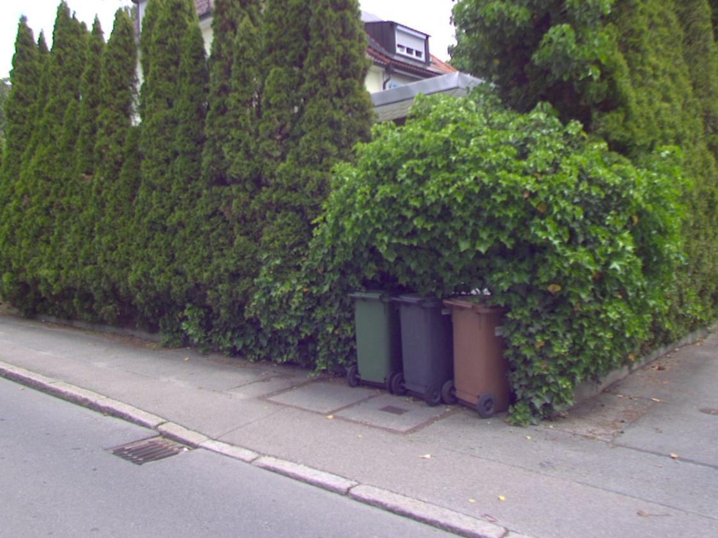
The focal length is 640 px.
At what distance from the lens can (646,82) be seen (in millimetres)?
5832

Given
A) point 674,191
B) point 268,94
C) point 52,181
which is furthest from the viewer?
point 52,181

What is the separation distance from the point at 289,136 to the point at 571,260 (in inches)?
138

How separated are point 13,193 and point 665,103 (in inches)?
388

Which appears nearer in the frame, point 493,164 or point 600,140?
point 493,164

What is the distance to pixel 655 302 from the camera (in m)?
5.45

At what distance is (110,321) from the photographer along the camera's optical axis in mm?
9202

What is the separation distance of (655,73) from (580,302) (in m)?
2.57

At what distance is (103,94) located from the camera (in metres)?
9.57

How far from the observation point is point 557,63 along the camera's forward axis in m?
5.28

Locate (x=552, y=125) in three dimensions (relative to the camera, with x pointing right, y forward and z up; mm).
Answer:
(1496, 4985, 1088)

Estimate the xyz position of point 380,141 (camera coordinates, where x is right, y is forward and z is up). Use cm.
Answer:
(19, 549, 108)

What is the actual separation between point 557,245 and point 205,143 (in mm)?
4355

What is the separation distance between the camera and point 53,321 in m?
10.5

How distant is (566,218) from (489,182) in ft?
2.03

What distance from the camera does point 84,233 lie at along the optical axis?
918 cm

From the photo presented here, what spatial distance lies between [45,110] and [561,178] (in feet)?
29.7

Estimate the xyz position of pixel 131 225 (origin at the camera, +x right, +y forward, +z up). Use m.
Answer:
(-3.08, 8.45, 0.57)

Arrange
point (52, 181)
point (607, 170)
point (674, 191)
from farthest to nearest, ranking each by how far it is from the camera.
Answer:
point (52, 181), point (674, 191), point (607, 170)

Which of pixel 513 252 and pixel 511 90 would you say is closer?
pixel 513 252

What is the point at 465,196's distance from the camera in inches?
194

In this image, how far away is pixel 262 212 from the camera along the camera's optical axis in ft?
22.3

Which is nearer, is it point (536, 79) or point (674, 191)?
point (674, 191)
